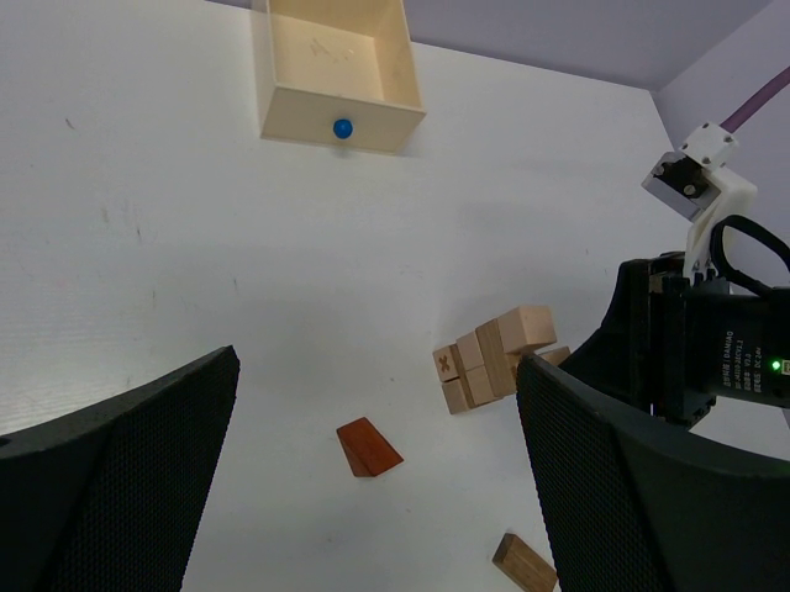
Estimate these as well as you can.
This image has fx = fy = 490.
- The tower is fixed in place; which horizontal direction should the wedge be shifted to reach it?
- right
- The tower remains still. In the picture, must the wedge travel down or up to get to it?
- up
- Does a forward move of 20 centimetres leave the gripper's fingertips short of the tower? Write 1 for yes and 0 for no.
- 0
